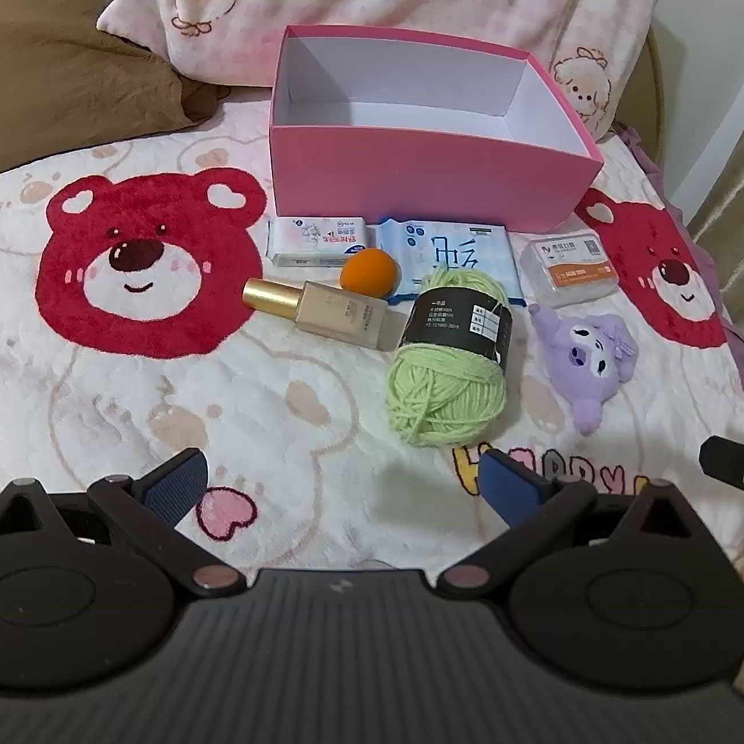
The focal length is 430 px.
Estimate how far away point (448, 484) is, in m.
0.275
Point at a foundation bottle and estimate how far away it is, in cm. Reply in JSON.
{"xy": [328, 312], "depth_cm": 30.5}
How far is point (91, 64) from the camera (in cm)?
32.5
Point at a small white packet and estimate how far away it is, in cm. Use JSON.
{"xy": [317, 241], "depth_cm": 34.3}
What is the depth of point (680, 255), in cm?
38.7
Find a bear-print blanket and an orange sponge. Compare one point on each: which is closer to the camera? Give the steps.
Bear-print blanket: pixel (19, 400), depth: about 26.6 cm
Orange sponge: pixel (368, 273), depth: about 31.5 cm
Comparison: 26.6 < 31.5
Answer: bear-print blanket
